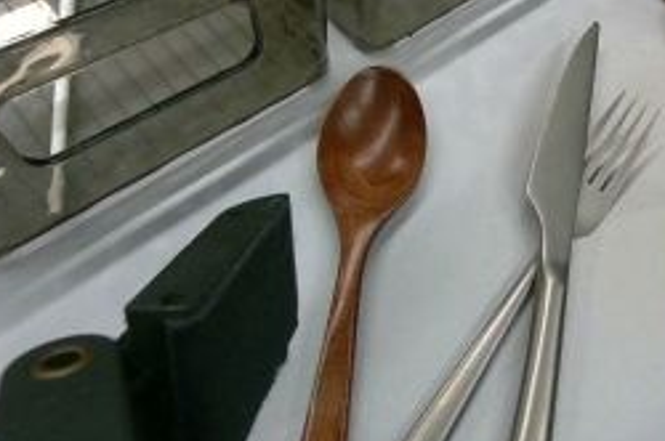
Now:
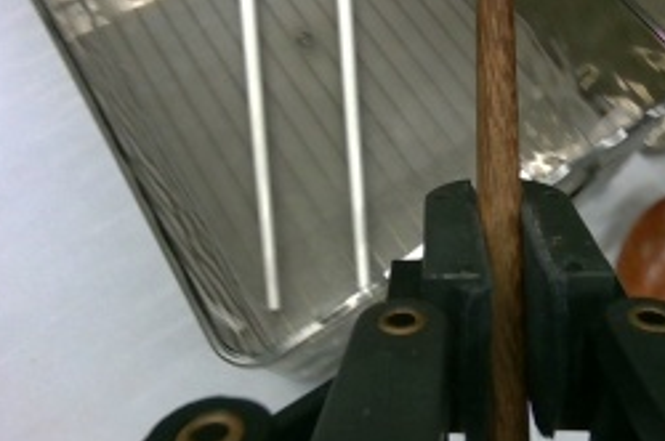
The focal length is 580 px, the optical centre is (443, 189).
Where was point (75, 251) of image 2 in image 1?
out of view
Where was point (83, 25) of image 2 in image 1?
out of view
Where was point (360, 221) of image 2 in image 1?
[65, 119]
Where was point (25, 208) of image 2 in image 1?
out of view
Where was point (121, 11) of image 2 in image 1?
out of view
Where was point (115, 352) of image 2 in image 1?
out of view
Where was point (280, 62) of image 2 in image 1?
out of view
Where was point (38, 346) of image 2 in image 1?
out of view
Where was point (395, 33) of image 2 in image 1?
out of view
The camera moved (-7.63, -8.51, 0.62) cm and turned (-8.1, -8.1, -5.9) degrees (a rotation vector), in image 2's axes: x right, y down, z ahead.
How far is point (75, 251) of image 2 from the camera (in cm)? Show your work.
Same point in image 1: out of view, so can't triangulate
Estimated depth: about 22.1 cm
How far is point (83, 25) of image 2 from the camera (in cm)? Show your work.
Same point in image 1: out of view, so can't triangulate
Estimated depth: about 25.7 cm
